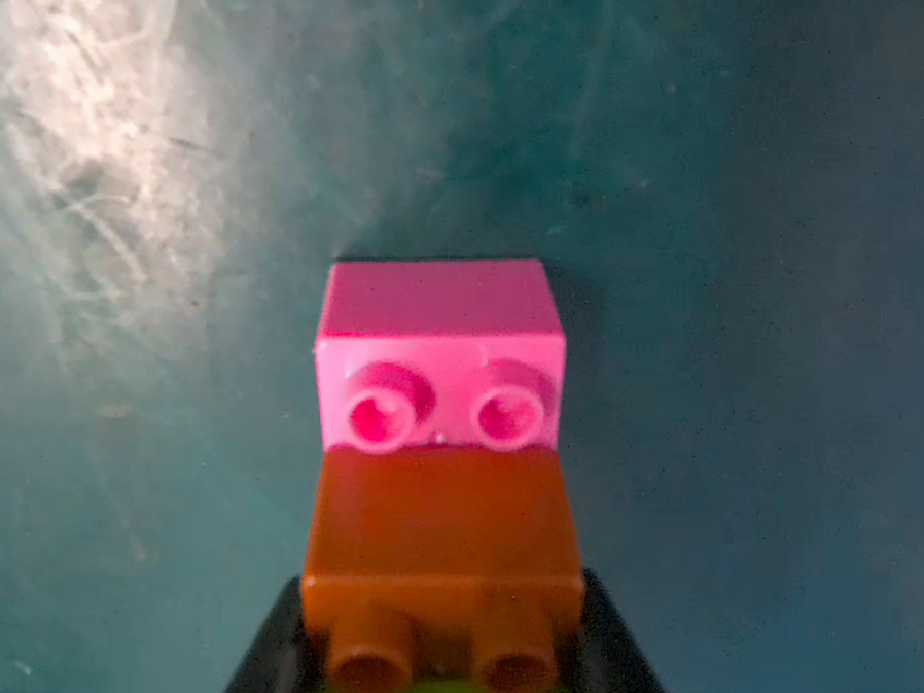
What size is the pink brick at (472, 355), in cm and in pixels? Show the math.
True size ~ 3.2 cm
Endpoints: (316, 358), (564, 354)
Size in pixels = sqrt((564 - 316)**2 + (358 - 354)**2) = 248 px
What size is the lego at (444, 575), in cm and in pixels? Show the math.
True size ~ 3.1 cm
Endpoints: (304, 575), (581, 575)
Size in pixels = 581 - 304 = 277 px
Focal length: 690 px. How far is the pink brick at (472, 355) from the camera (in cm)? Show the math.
Depth = focal length * true size / size in pixels = 690 * 3.2 / 248 = 8.9 cm
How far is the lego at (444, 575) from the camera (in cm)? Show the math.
Depth = focal length * true size / size in pixels = 690 * 3.1 / 277 = 7.7 cm
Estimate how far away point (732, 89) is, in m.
0.094
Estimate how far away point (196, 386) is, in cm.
11.1
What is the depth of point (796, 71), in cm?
9.3
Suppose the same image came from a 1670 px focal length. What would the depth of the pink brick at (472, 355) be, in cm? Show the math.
Depth = focal length * true size / size in pixels = 1670 * 3.2 / 248 = 21.5 cm
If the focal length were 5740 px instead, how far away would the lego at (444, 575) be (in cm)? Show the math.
Depth = focal length * true size / size in pixels = 5740 * 3.1 / 277 = 64.2 cm
